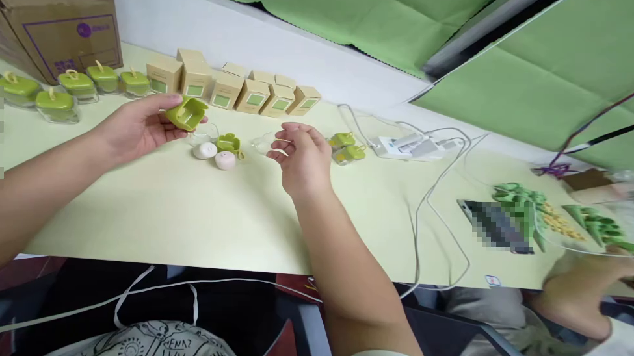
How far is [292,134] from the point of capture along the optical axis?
288 millimetres

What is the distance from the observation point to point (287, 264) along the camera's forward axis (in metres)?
0.323

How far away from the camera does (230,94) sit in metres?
0.390

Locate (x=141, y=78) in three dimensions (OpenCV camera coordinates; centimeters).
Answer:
(-29.2, -23.7, 28.5)

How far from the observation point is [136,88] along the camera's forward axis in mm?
285

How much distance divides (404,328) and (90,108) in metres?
0.616

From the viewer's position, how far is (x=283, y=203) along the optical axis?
371 millimetres

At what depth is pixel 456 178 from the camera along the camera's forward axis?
786mm

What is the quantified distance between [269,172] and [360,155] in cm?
21.5

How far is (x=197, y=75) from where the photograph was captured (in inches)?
13.63

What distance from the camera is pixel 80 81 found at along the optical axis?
0.697 feet

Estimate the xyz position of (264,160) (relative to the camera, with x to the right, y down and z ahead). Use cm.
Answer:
(-9.3, -4.4, 39.7)

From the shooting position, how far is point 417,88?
2.277 ft

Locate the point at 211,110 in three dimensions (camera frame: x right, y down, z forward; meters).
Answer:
(-0.213, -0.197, 0.407)

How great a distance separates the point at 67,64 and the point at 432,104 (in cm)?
88.4

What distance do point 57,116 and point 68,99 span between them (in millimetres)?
39
